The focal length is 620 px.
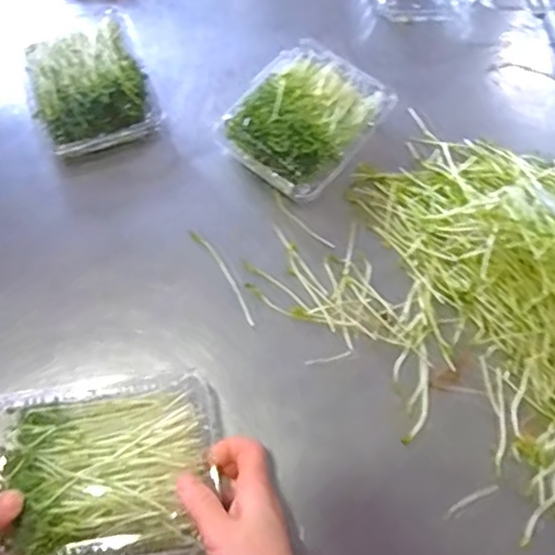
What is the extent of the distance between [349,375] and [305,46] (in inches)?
13.85

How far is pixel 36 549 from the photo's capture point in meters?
0.448

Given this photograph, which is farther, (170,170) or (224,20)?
(224,20)

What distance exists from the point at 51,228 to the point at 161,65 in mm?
237

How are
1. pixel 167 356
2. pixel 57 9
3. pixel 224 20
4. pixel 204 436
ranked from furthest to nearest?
pixel 57 9, pixel 224 20, pixel 167 356, pixel 204 436

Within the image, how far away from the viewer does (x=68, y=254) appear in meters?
0.607

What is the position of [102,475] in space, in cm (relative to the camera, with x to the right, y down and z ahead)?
(-12.8, 14.1, 45.8)

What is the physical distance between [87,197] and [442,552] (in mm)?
455

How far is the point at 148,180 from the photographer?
0.647 metres

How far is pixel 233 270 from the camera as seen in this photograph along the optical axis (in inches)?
24.63

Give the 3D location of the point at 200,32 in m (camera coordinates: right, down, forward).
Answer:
(-0.095, -0.303, 0.725)

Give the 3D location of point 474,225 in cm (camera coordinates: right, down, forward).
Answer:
(18.7, -5.4, 62.5)

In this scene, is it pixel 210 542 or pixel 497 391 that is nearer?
pixel 210 542

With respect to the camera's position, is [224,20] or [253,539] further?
[224,20]

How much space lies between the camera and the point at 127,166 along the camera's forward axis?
0.648 m

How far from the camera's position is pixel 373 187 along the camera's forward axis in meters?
0.669

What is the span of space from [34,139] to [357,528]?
0.492 metres

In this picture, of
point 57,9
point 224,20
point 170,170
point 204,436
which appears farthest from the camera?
point 57,9

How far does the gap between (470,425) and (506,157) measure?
0.901 feet

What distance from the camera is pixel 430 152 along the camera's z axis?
2.282 feet

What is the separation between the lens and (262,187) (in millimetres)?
668

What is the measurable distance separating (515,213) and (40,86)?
48.7 centimetres

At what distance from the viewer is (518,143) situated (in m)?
0.763
